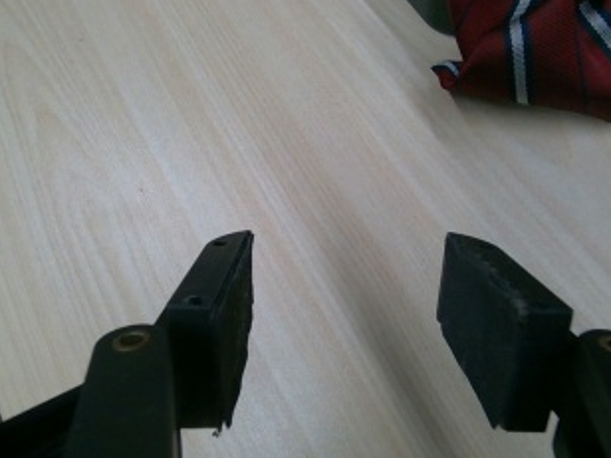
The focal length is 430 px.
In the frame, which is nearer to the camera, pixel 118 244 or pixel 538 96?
pixel 538 96

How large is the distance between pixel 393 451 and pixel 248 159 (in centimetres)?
12.1

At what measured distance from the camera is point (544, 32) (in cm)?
13.6

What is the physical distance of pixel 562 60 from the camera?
0.454 ft

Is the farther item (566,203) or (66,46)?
(66,46)

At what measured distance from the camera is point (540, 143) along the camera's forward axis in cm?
15.8

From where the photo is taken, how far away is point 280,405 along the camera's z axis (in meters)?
0.157

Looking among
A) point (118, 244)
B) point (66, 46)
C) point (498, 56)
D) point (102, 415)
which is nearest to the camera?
point (102, 415)

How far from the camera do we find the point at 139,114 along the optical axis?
18.7 centimetres

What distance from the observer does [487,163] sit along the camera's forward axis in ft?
0.525

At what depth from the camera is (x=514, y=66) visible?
14.0 centimetres

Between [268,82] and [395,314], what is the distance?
0.350 ft

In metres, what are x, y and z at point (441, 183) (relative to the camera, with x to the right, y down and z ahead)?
(0.051, -0.017, 0.161)

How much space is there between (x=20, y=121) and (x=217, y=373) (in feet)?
0.611

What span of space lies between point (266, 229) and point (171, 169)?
49 millimetres

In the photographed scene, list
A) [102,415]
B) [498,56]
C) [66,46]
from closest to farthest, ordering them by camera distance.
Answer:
[102,415], [498,56], [66,46]

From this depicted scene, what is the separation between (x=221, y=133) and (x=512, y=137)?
11.4 cm

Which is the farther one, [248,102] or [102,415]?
[248,102]

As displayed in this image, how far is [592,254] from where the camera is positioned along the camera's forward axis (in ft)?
0.489

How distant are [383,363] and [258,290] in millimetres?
53

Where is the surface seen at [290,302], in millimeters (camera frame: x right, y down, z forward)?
(-6, 28, 163)

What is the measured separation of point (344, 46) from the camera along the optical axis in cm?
17.7

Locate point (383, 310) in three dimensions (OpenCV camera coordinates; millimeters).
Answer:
(28, 30, 157)
